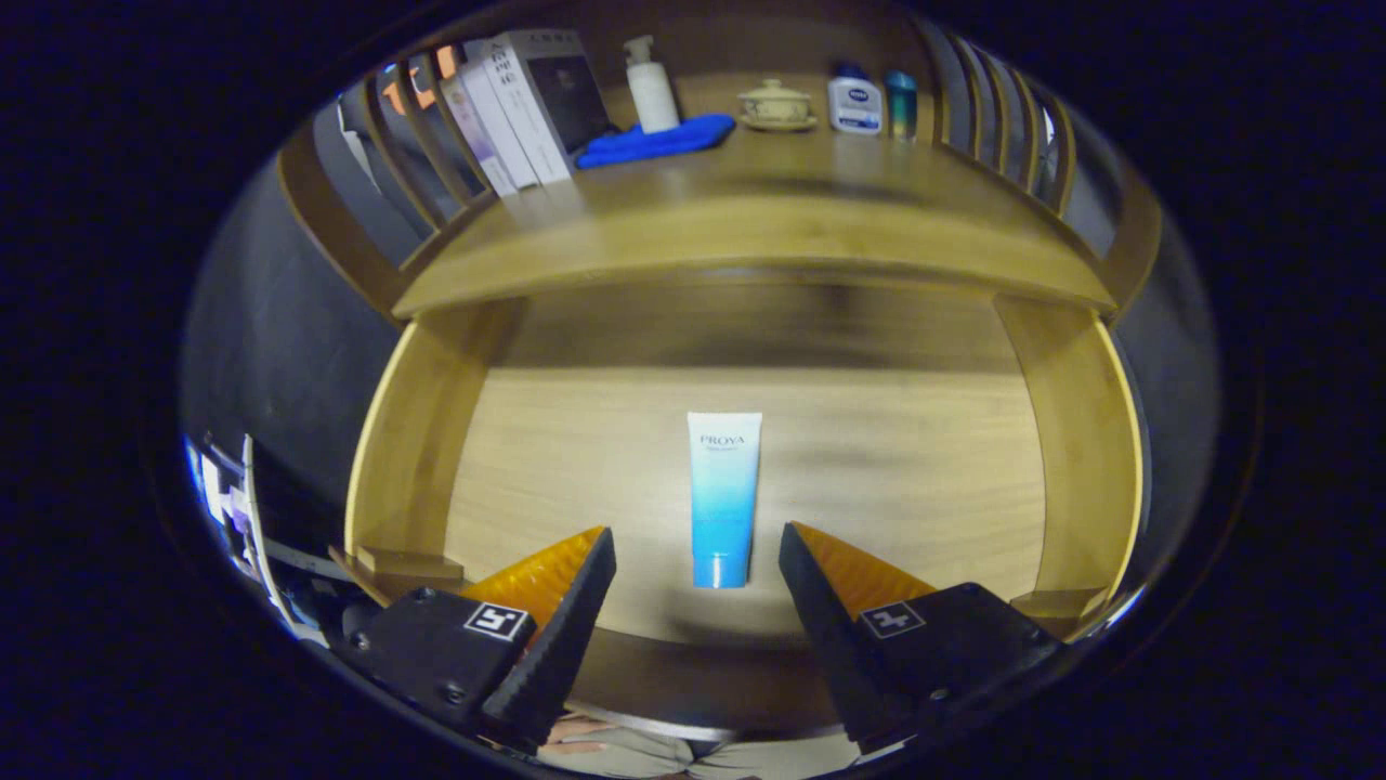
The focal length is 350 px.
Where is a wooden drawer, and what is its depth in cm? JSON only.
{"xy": [413, 433], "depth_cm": 19.4}
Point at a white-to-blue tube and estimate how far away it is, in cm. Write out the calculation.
Position in the image: (723, 496)
Endpoints: (691, 500), (756, 500)
Apparent span = 756 − 691 = 65 px
Real span ≈ 3.7 cm
Distance from the camera = focal length × real span ÷ apparent span = 350 × 3.7 ÷ 65 = 19.9 cm
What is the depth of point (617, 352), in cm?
26.7
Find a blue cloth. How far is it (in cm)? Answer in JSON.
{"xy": [655, 141], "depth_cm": 23.7}
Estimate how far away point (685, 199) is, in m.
0.17
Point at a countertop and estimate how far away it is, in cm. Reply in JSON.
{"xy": [757, 232], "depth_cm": 14.7}
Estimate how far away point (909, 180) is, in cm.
16.7
